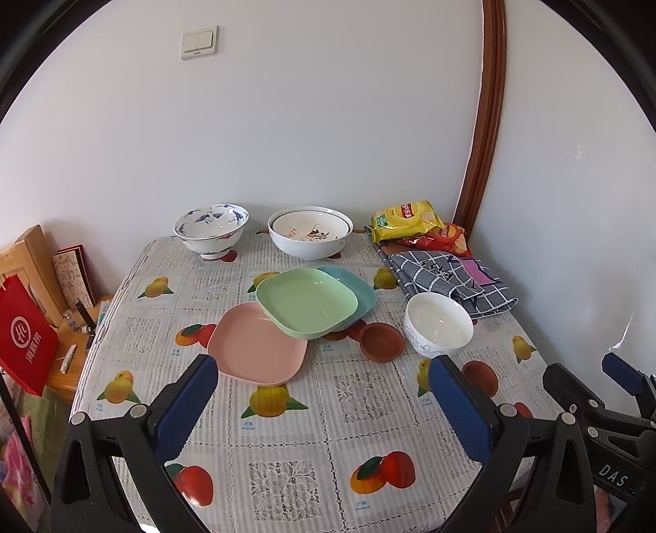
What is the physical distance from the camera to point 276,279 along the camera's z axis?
1.375ft

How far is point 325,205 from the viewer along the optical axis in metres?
0.673

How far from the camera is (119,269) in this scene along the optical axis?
63.2cm

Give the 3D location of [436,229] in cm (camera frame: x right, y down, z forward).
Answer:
(30.3, -15.1, 62.3)

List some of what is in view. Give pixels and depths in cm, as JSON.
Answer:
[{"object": "green plate", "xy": [306, 304], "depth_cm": 41.2}, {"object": "pink plate", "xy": [256, 353], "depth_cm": 35.8}]

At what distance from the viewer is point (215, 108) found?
45.4cm

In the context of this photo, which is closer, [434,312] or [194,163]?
[434,312]

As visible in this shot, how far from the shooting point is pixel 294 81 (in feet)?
1.486

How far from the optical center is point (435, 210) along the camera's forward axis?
2.455 ft

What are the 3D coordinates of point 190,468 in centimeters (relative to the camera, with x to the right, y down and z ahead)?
(-16.1, 22.1, 21.4)

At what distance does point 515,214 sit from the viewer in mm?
548

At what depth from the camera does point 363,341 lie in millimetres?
371

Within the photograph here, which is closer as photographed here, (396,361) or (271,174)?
(396,361)

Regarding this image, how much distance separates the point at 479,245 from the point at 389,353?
59.5 centimetres

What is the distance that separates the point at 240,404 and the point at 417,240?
1.805 feet

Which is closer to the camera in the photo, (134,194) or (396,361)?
(396,361)

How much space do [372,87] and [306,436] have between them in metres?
0.737

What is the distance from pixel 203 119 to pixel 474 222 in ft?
2.830
